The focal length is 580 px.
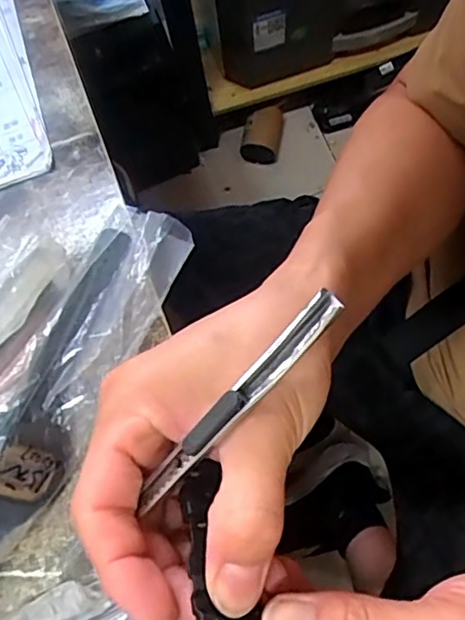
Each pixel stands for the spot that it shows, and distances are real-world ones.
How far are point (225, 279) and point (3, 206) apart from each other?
27.4 centimetres

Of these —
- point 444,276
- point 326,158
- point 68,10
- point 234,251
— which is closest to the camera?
point 444,276

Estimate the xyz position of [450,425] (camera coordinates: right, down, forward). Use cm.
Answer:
(18.5, 9.8, 48.0)

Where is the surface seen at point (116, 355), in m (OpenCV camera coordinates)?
(-0.063, 0.025, 0.327)

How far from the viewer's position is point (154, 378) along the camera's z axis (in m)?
0.222

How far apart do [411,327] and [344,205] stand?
0.663 feet

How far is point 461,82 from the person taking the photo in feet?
1.084

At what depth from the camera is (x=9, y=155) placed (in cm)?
37.0

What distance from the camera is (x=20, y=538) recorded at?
1.013 ft

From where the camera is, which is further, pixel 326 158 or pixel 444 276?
pixel 326 158

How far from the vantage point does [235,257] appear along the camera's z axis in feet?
1.994

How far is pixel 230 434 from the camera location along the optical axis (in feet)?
0.679

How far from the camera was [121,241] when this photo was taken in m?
0.340

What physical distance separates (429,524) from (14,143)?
0.487m

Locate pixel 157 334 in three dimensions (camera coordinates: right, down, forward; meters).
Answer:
(-0.042, 0.014, 0.333)

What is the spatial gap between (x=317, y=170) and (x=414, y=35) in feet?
1.012

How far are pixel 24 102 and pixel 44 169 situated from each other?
50 millimetres

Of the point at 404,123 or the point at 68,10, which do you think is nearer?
the point at 404,123

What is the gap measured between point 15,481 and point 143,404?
11.6cm

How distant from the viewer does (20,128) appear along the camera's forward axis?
372 mm

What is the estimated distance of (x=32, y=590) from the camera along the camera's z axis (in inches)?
11.96

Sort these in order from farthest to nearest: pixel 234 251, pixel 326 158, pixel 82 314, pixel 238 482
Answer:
1. pixel 326 158
2. pixel 234 251
3. pixel 82 314
4. pixel 238 482
